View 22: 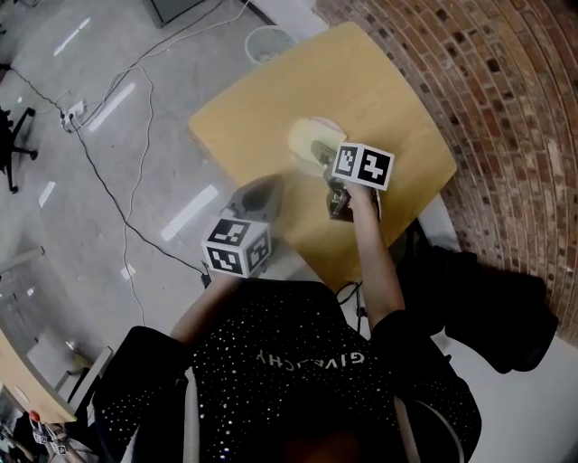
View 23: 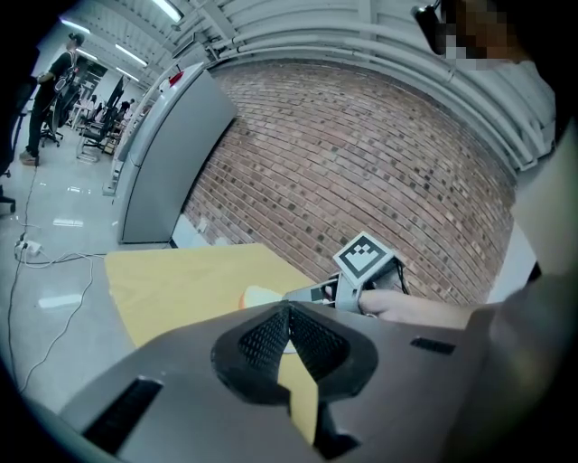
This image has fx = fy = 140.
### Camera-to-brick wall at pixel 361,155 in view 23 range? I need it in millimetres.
748

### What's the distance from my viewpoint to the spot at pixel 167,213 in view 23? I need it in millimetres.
1042

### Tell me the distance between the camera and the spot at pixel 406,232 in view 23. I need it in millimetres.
658

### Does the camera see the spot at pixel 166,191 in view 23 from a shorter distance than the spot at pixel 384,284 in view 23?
No

